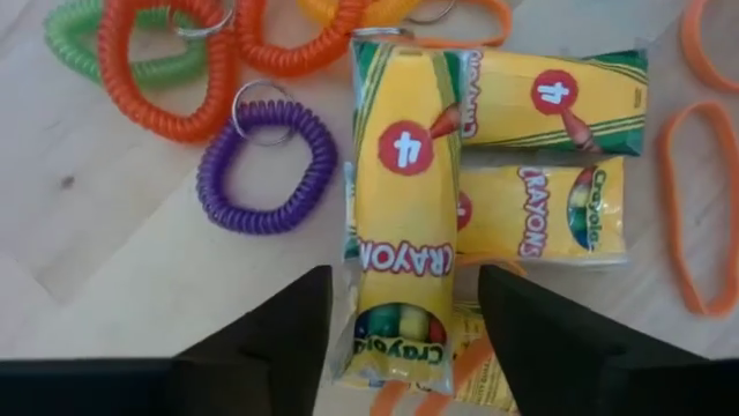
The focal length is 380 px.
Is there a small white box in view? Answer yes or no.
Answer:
no
